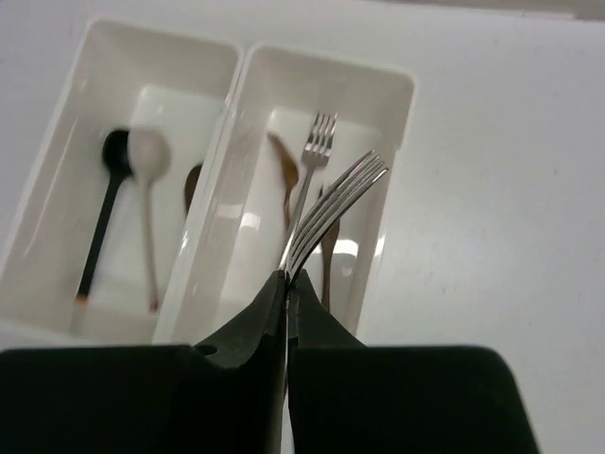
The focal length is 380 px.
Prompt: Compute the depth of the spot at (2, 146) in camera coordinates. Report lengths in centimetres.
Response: 39.6

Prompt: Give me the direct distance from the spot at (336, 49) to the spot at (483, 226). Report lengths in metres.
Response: 0.239

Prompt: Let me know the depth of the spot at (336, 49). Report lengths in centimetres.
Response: 39.9

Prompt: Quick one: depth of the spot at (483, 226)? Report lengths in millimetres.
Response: 363

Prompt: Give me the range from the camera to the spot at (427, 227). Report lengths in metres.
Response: 0.366

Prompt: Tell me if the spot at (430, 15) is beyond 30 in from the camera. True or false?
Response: false

